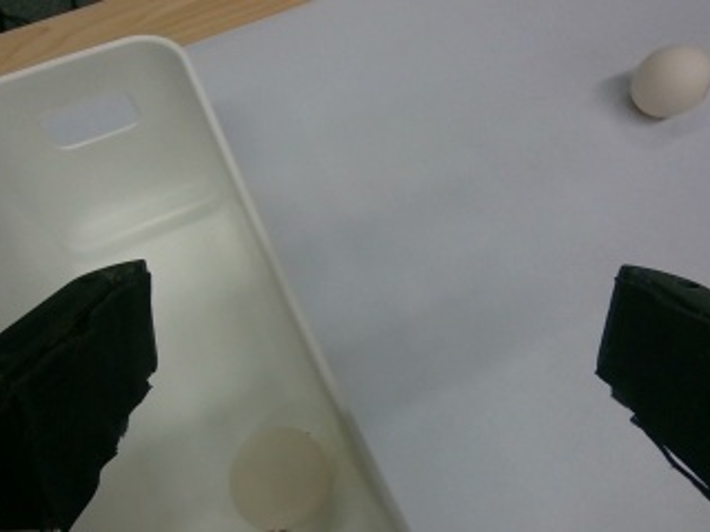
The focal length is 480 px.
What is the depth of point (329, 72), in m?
0.31
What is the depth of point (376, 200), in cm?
27.4
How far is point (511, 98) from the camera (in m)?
0.30
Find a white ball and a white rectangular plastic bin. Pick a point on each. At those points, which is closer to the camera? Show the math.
White ball: at (673, 74), depth ≈ 26.8 cm
White rectangular plastic bin: at (89, 174), depth ≈ 24.0 cm
Comparison: 24.0 < 26.8
Closer to the camera: white rectangular plastic bin
